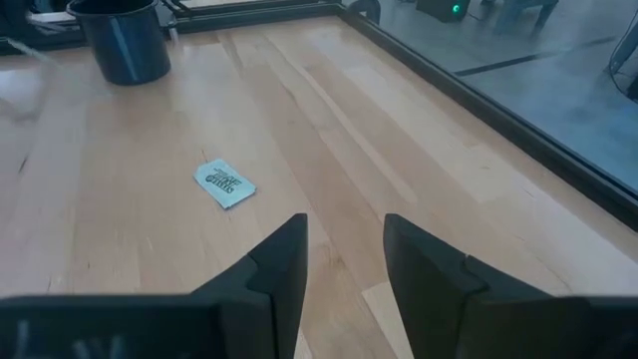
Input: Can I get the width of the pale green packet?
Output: 3 centimeters
